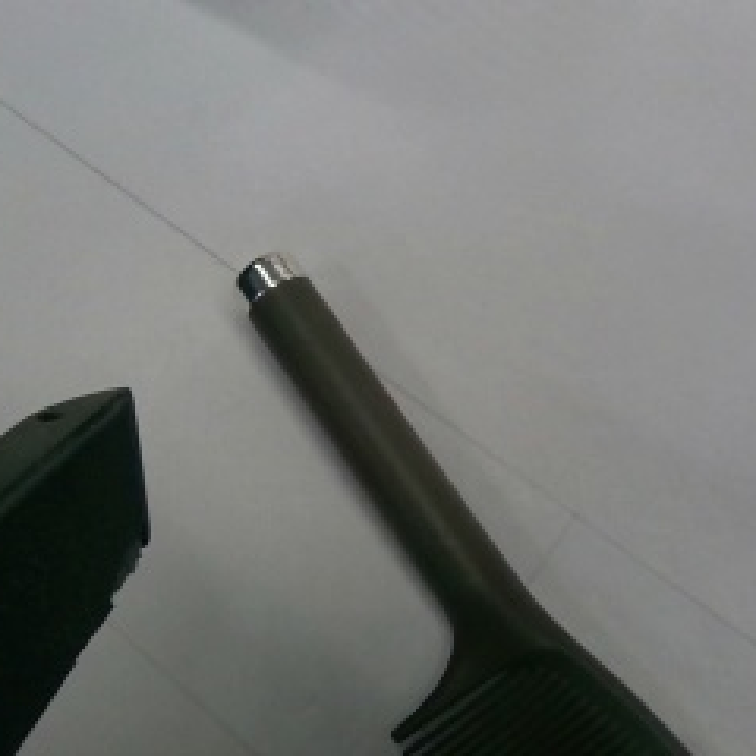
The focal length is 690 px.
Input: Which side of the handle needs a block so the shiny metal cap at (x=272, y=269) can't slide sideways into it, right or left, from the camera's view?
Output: left
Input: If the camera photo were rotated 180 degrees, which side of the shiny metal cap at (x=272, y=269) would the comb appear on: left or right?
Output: left
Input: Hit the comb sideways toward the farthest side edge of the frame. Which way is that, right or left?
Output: left
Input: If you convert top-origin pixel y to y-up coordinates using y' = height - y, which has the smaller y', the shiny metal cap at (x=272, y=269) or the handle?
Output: the handle
